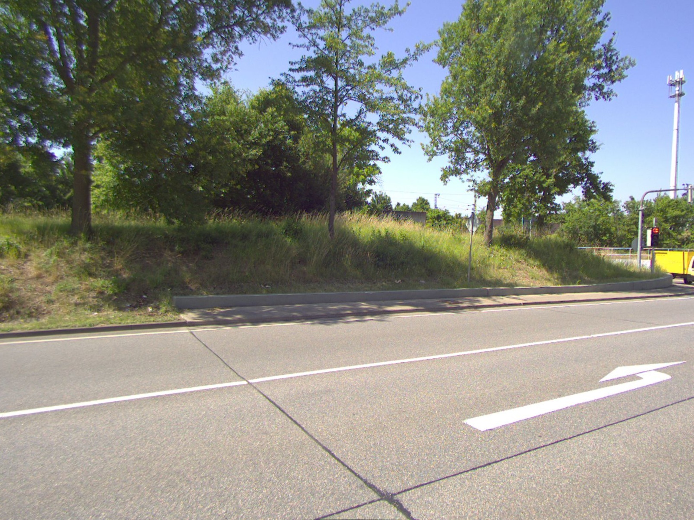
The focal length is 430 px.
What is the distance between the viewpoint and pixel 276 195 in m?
24.4

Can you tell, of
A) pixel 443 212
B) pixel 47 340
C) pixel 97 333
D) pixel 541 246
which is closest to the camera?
pixel 47 340

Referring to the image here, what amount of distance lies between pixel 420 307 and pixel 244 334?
566 cm

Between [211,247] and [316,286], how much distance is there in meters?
3.98

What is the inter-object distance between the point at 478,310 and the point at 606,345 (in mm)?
4426

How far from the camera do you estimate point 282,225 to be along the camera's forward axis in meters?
16.5

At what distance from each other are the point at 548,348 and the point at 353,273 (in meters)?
8.35

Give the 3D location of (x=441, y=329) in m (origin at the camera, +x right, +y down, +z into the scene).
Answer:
(1.98, 1.39, 8.87)

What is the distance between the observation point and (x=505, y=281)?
1748 centimetres

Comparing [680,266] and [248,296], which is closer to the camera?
[248,296]

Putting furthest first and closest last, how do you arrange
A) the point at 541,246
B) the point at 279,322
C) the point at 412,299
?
the point at 541,246 → the point at 412,299 → the point at 279,322

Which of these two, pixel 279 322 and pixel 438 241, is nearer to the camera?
pixel 279 322

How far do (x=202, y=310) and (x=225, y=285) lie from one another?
9.18 ft

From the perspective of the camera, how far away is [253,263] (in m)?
14.0

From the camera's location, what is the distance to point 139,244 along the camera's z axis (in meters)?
13.4

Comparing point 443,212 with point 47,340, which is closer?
point 47,340

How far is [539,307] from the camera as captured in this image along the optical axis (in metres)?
12.9

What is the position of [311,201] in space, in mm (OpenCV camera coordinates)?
(-2243, -3506, 26870)

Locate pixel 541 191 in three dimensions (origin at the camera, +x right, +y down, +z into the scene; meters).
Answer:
(14.38, -4.85, 31.27)

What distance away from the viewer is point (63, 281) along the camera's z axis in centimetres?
1106

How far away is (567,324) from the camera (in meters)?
9.71

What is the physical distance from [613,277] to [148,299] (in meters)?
21.3

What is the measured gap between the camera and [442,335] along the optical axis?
323 inches
